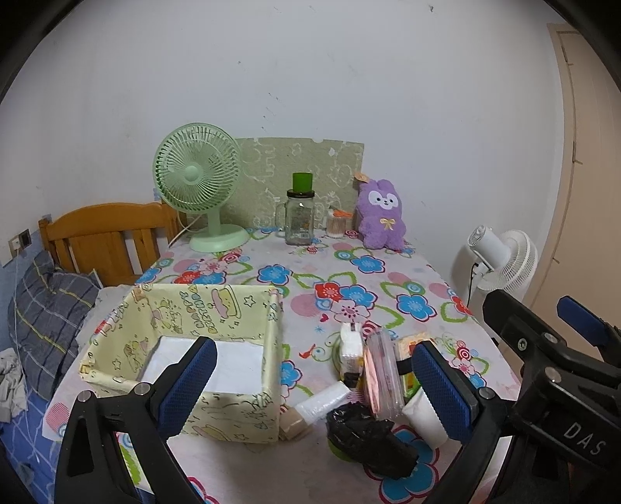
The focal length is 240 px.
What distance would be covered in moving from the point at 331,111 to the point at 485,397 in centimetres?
73.2

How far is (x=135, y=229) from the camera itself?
2.190 ft

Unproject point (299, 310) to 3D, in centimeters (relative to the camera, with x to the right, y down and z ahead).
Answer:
(-2.3, 6.6, 39.5)

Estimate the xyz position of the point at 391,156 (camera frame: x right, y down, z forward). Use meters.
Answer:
(0.246, -0.360, 0.657)

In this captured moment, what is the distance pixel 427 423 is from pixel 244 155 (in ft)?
2.442

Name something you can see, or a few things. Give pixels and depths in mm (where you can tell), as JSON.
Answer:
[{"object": "yellow fabric box", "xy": [186, 310], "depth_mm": 275}, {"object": "crumpled black bag", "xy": [369, 438], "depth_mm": 175}, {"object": "small white roll", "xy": [320, 401], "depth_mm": 230}, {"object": "tissue pack", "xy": [351, 347], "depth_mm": 234}, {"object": "upright pink clear pouch", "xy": [382, 372]}]

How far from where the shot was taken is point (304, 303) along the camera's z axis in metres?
0.415

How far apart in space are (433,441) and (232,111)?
0.835m

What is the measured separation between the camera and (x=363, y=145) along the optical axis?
0.639 meters

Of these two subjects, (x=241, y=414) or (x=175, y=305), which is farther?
(x=175, y=305)

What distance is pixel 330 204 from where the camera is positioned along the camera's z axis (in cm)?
72.7

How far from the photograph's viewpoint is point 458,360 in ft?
0.973

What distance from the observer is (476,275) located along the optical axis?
0.701 meters

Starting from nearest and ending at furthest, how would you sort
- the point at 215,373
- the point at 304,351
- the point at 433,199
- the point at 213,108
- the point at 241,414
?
the point at 241,414 → the point at 215,373 → the point at 304,351 → the point at 213,108 → the point at 433,199

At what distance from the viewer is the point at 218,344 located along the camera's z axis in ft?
0.983

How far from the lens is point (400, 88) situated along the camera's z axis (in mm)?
542

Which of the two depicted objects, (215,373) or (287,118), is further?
(287,118)

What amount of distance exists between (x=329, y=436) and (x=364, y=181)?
0.654 metres
